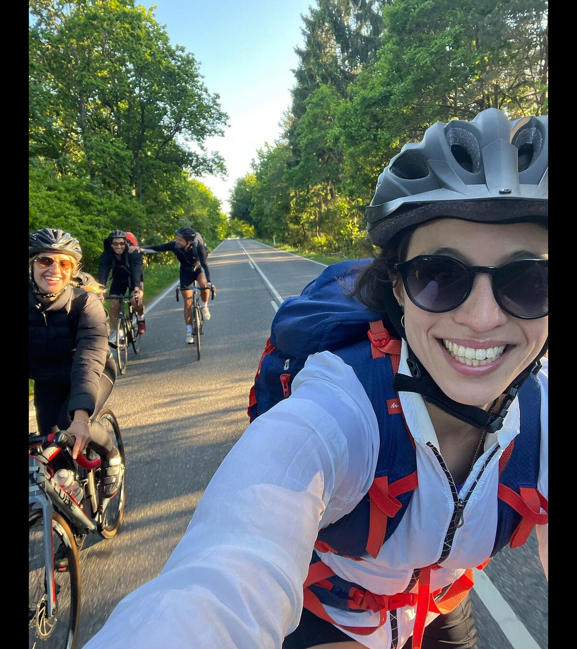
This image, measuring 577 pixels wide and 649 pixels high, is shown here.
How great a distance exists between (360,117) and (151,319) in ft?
41.4

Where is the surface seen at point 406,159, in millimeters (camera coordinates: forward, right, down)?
(1485, 413, -579)

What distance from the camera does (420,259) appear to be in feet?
4.02

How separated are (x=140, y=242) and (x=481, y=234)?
2195 centimetres

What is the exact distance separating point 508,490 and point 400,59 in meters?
18.3

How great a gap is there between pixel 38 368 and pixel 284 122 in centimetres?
4870

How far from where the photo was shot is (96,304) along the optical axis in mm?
2801

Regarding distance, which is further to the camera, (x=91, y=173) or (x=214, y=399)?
(x=91, y=173)

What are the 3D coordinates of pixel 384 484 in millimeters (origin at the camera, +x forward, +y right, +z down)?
(1082, 246, 409)

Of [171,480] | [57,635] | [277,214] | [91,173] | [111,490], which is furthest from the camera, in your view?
[277,214]

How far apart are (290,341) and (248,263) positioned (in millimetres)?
28941

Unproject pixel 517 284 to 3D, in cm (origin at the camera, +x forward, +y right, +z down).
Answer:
(113, 61, -11)

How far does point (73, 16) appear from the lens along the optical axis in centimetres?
1969

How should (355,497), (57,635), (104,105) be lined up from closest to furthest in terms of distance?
(355,497) < (57,635) < (104,105)

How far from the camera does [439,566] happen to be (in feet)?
4.01

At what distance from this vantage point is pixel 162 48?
22.8 m

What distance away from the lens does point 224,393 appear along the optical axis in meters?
5.68

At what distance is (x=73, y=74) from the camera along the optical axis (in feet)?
66.9

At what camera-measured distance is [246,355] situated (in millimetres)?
7469

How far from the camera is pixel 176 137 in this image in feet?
82.4

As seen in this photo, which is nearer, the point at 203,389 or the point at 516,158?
the point at 516,158

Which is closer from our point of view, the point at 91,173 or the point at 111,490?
the point at 111,490

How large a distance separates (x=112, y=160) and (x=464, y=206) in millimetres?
21102
